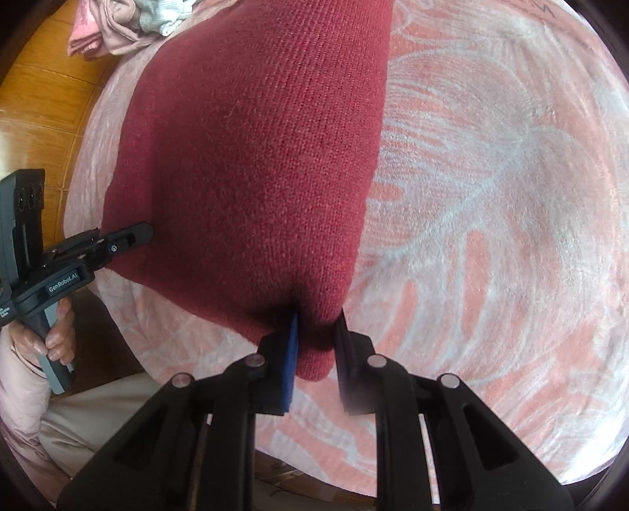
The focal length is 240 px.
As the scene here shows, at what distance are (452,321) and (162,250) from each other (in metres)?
0.190

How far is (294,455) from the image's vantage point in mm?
158

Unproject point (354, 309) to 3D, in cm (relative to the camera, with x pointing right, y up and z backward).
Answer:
(2.2, -3.0, -13.7)

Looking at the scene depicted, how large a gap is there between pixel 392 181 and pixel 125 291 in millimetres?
296

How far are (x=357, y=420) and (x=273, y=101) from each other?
195 millimetres

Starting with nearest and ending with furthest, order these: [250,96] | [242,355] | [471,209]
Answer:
1. [250,96]
2. [471,209]
3. [242,355]

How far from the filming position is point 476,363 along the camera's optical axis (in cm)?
11.1

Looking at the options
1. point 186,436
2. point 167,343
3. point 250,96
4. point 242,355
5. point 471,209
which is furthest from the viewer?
point 167,343

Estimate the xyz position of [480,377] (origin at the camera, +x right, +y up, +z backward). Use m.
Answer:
(0.100, -0.073, -0.108)

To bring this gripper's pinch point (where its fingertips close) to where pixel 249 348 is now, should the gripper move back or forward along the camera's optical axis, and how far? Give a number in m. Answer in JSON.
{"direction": "forward", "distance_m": 0.033}

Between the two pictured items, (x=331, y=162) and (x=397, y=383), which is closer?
(x=397, y=383)

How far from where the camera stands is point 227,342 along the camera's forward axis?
0.167m

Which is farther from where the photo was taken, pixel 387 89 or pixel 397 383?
pixel 387 89

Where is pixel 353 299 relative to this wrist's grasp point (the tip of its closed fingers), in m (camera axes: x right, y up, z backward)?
(0.020, 0.013, -0.008)

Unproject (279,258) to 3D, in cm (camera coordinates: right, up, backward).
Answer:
(-1.6, 0.0, -10.5)

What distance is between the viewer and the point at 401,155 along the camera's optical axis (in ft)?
0.414

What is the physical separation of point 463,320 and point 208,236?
149 millimetres

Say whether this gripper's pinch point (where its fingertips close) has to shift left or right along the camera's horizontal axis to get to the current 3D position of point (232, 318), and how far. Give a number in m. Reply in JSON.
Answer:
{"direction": "left", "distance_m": 0.051}

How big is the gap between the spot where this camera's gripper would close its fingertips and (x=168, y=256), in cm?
10.9

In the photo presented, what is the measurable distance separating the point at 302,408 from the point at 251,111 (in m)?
0.188

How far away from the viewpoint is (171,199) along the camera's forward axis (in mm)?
127

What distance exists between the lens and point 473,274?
11.4 cm

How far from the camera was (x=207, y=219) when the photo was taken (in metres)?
0.117

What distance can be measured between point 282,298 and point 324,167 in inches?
2.48

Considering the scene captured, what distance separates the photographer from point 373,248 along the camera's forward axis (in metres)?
0.132

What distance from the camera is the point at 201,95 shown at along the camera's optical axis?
0.105 meters

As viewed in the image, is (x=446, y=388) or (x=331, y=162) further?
(x=331, y=162)
